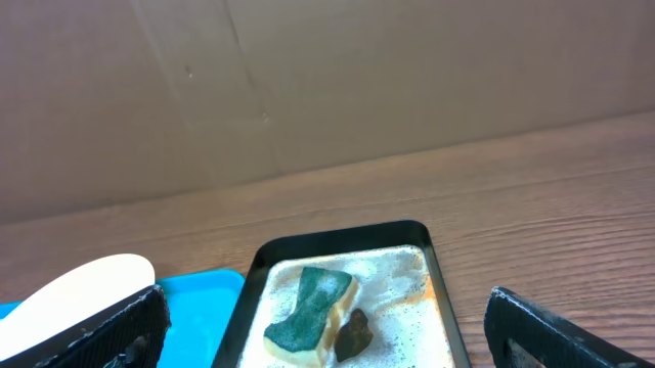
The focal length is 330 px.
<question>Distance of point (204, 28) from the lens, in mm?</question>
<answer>532</answer>
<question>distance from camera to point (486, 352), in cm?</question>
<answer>25.1</answer>
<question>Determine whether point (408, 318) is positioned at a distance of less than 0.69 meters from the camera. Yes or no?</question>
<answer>Yes.</answer>
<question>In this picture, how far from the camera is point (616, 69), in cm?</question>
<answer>51.3</answer>
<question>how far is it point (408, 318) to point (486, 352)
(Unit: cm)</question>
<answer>6.2</answer>
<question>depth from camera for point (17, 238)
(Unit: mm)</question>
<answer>687</answer>
